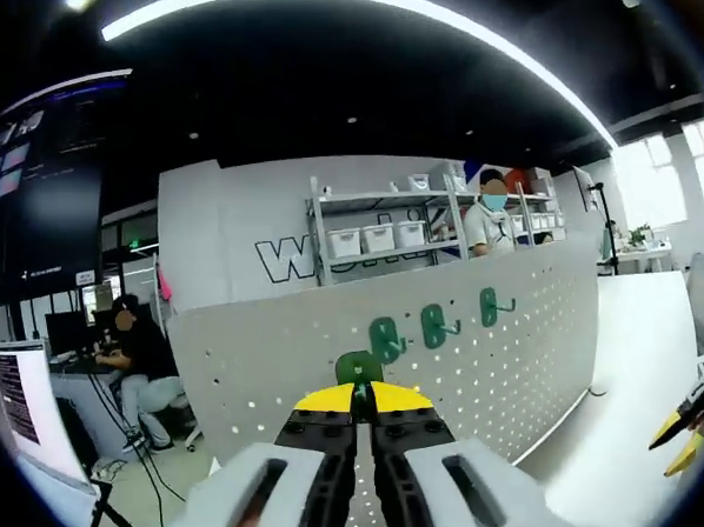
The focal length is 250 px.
What's farther from the viewpoint: pixel x=385, y=297 or the standing person at x=493, y=219?
A) the standing person at x=493, y=219
B) pixel x=385, y=297
Answer:
A
Does the camera see the white pegboard at x=498, y=366 at a greater distance than pixel x=273, y=355?
A) No
B) Yes
Answer:
B
Checking: how far is pixel x=437, y=202 from my camera right now?
A) 567.4 cm
B) 147.3 cm
C) 1113.6 cm
D) 289.1 cm
Answer:
D
I need the actual distance from the white pegboard at x=498, y=366 to the standing person at x=493, y=219, not the on-screen one.
A) 89.3 cm
B) 160.8 cm
Answer:
B
